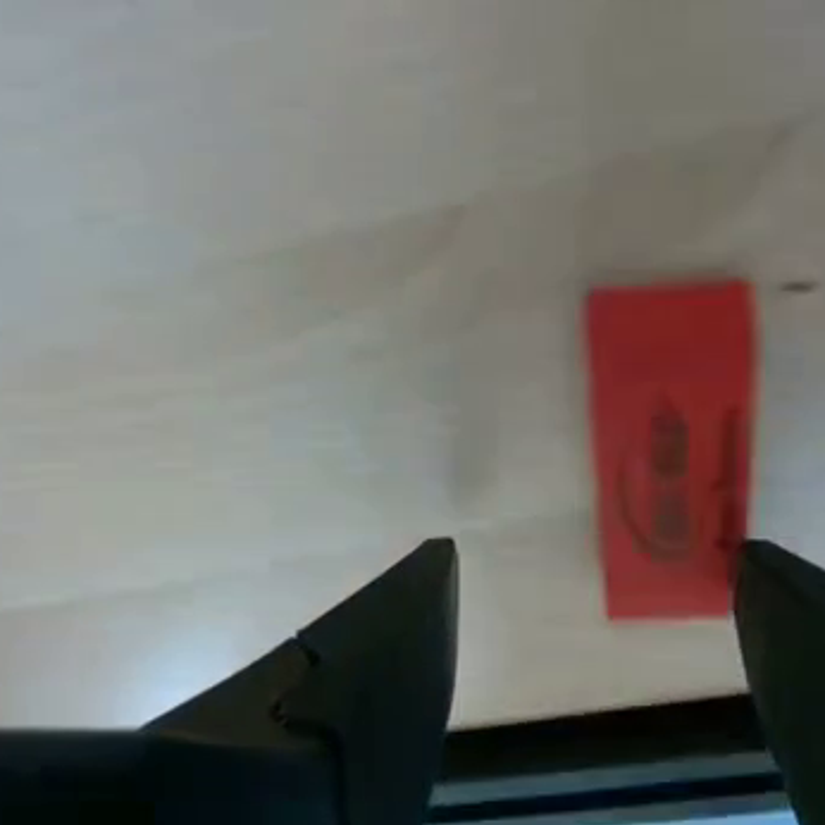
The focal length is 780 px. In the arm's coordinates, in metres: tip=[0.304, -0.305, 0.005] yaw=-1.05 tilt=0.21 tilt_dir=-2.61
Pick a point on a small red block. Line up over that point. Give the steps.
Small red block: pixel (673, 449)
Spot straight below the gripper: (571, 524)
Gap right in the image ≈ 0.013 m
Gap up in the image ≈ 0.015 m
Image right, in the arm's axes = (cos(yaw), sin(yaw)) = (cos(-1.05), sin(-1.05)) = (0.498, -0.867)
Image up, in the arm's axes = (-sin(yaw), cos(yaw)) = (0.867, 0.498)
Move = gap right × image right + gap up × image up = 0.013 × (0.498, -0.867) + 0.015 × (0.867, 0.498) = (0.019, -0.004) m
New position = tip + move = (0.304, -0.305) + (0.019, -0.004) = (0.323, -0.309) m
Distance to move = √(0.019² + (-0.004)²) = 0.019 m
Lined up before the move (within 0.02 m)? 0.019 < 0.02, so yes
